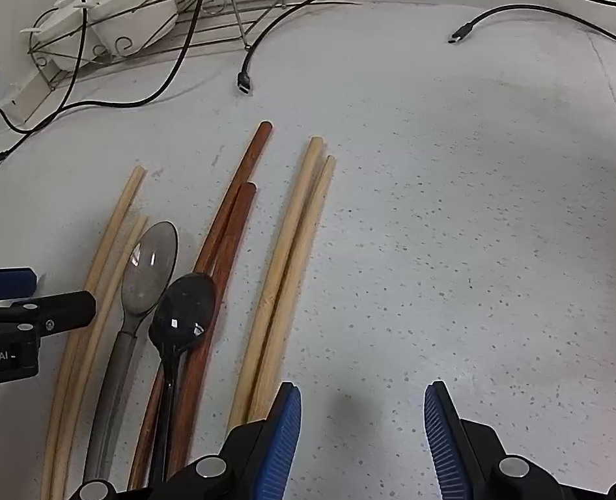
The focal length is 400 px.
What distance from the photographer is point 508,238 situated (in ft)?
0.555

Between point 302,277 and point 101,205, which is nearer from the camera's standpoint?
point 302,277

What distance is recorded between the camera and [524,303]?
15.1 cm

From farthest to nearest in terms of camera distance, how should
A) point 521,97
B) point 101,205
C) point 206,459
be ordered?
point 101,205, point 521,97, point 206,459

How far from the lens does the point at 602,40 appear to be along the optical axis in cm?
25.1

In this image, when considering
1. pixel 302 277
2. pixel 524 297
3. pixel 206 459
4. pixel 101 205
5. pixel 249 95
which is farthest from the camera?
pixel 249 95

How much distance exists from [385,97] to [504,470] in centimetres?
22.8

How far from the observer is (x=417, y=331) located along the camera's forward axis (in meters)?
0.156

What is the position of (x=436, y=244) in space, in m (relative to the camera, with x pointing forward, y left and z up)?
(0.176, -0.058, 0.003)

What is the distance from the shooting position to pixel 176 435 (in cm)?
14.8

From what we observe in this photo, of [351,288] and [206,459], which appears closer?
[206,459]

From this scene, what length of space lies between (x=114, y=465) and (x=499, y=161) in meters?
0.248

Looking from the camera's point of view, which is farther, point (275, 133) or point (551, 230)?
point (275, 133)

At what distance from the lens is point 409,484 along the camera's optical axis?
124 mm

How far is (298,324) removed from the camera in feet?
0.559

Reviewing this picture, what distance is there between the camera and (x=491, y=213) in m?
0.179

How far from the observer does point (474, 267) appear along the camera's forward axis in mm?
166

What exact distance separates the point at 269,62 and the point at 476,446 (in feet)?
0.994

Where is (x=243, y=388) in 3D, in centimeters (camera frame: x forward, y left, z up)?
(15.6, 2.8, -5.6)

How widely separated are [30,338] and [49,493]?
9.5 cm

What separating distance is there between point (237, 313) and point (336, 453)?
0.077 metres

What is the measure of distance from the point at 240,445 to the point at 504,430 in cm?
10.1

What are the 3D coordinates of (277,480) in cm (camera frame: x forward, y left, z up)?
(8.3, 0.9, -5.3)
